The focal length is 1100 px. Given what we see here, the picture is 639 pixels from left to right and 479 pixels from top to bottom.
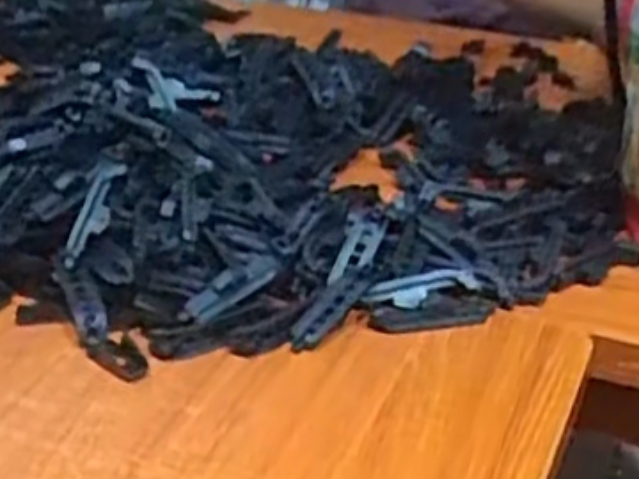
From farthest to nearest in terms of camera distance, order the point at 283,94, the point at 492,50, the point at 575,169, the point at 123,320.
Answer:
the point at 492,50 → the point at 283,94 → the point at 575,169 → the point at 123,320

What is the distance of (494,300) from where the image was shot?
665 millimetres

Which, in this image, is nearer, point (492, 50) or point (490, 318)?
point (490, 318)

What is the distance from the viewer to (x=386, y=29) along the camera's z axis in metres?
1.147

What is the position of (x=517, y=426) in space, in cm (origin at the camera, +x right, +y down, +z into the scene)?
(10.2, 9.7, 57.4)

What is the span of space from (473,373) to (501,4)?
674 mm

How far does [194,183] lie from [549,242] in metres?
0.233

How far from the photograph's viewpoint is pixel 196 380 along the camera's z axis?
591 mm

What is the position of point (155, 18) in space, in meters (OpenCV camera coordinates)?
(-0.158, -0.212, 1.062)

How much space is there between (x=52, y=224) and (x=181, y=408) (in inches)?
6.47

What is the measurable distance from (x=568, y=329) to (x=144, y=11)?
2.007ft

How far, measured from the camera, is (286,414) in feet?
1.872

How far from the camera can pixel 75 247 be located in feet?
2.110

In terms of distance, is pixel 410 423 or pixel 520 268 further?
pixel 520 268

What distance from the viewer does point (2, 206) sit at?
2.194 feet

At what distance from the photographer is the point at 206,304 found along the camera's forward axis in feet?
2.039

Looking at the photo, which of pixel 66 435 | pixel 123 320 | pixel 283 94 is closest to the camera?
pixel 66 435

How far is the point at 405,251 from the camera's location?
676 millimetres

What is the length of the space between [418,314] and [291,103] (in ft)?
0.928

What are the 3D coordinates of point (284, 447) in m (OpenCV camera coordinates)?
(-0.017, 0.104, 0.549)

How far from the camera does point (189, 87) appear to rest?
81.6 cm

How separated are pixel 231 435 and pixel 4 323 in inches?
6.80
